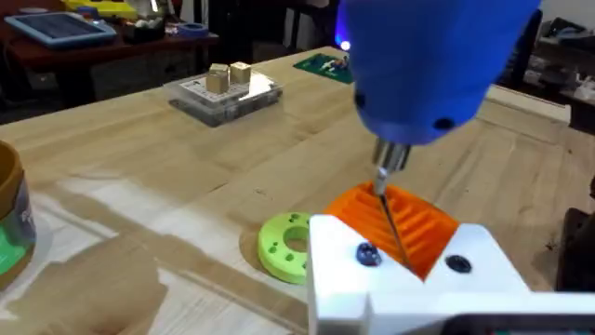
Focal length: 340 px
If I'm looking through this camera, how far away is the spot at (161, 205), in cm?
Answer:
Estimated at 41.0 centimetres.
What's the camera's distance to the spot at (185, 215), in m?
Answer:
0.401 metres, roughly.
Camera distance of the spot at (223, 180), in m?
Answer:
About 0.466 metres.
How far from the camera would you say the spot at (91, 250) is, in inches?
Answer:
Approximately 13.5 inches.
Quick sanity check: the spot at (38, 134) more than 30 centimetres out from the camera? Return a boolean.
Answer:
true
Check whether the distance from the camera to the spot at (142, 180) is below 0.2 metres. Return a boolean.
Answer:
false
